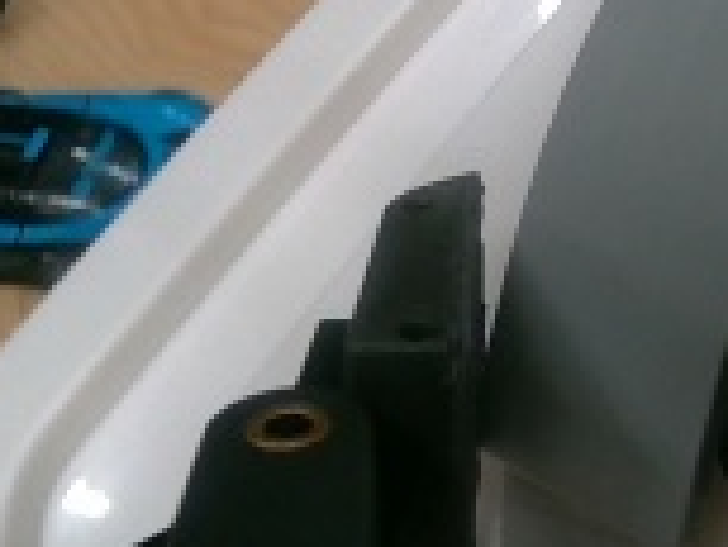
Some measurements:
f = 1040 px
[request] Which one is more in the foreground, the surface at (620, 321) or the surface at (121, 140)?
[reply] It's the surface at (620, 321).
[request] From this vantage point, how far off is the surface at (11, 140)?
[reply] That's 341 mm.
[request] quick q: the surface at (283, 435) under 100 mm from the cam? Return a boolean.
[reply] True
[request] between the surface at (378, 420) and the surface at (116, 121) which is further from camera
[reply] The surface at (116, 121) is the farther one.
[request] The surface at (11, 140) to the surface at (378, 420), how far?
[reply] I get 292 mm.
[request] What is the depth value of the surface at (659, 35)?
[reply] The depth is 89 mm.
